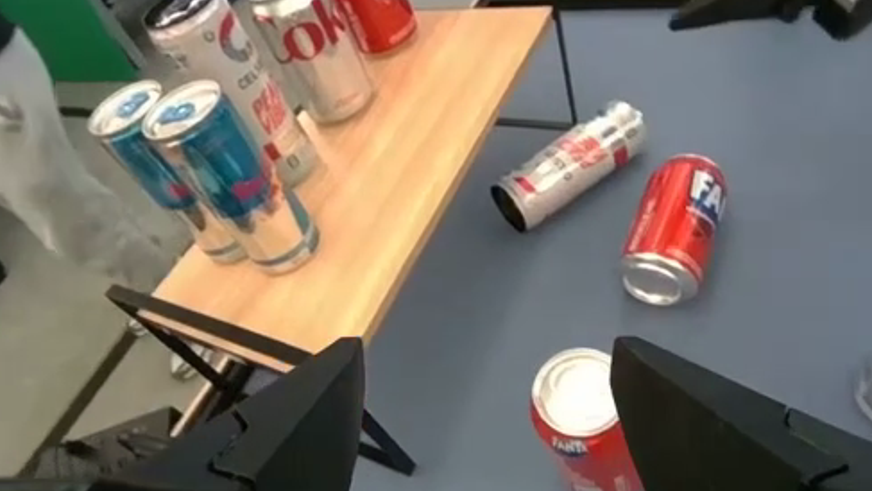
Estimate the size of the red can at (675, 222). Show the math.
Physical span ≈ 12.4 cm
Opposite edges: (650, 303), (697, 156)
Span in the image = √((697 - 650)² + (303 - 156)²) = 154 px
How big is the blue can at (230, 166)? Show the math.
Physical span ≈ 12.6 cm
Opposite edges: (168, 95), (309, 258)
Span in the image = √((309 - 168)² + (258 - 95)²) = 216 px
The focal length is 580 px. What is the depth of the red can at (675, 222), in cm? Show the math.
Distance = focal length · physical span / span in the image = 580 · 12.4 / 154 = 46.7 cm
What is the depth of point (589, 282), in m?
0.50
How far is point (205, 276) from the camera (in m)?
0.40
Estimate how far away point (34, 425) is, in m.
1.43
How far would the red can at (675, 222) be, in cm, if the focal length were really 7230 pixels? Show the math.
Distance = focal length · physical span / span in the image = 7230 · 12.4 / 154 = 582.2 cm
